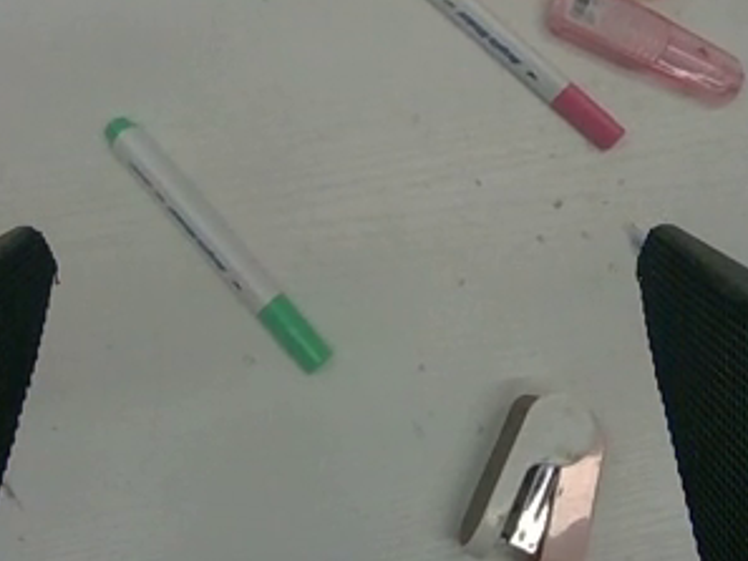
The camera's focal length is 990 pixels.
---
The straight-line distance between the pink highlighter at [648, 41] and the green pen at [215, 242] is 190 mm.
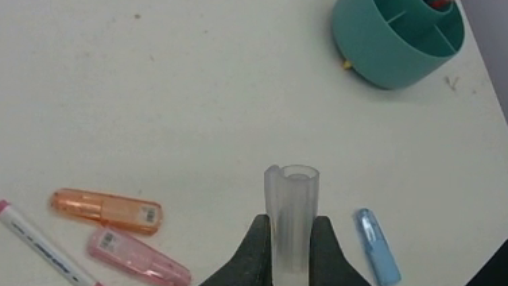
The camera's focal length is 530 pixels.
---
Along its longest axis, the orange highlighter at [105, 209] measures 85 mm.
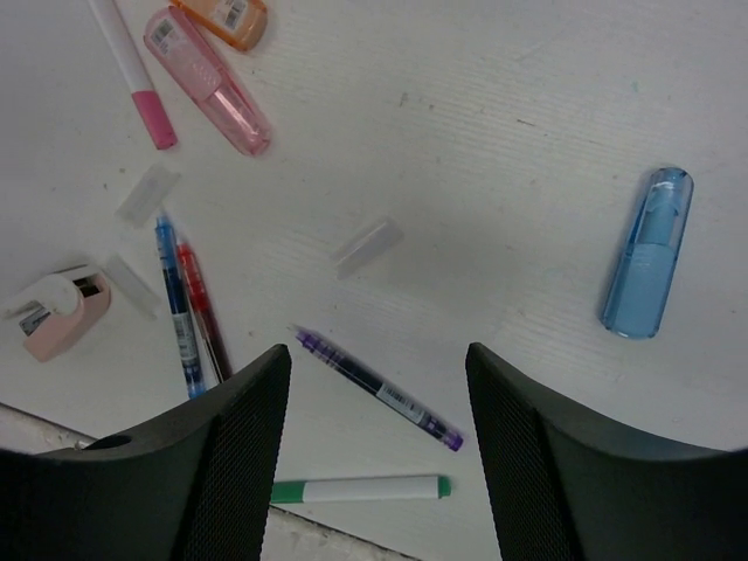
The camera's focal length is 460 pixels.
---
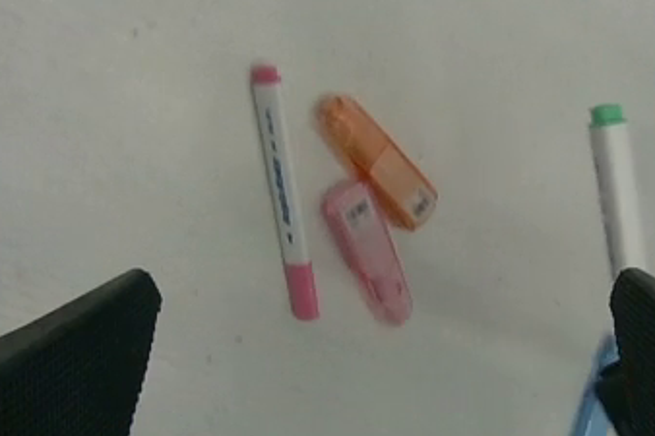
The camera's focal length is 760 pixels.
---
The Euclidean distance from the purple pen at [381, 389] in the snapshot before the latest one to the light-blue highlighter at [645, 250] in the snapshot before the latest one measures 157 mm.
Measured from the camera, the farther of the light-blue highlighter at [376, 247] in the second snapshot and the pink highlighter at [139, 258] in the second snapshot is the light-blue highlighter.
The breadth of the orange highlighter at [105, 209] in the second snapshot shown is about 26 mm.
